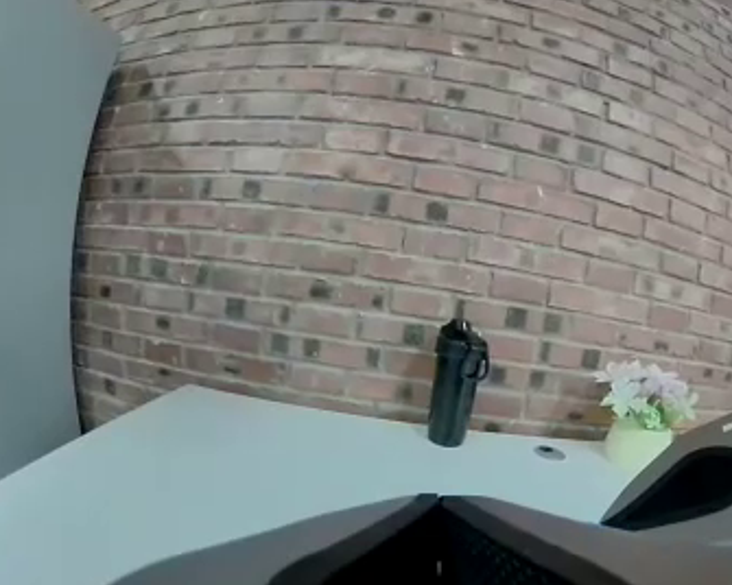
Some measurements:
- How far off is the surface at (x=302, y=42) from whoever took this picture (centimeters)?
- Around 62 cm.
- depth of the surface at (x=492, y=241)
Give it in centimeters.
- Its depth is about 57 cm.
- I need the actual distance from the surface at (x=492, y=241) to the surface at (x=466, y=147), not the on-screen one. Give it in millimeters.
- They're about 183 mm apart.
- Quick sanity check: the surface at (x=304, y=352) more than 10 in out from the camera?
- yes
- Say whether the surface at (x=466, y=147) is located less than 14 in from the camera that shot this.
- no
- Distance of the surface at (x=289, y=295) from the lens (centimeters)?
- About 63 cm from the camera.
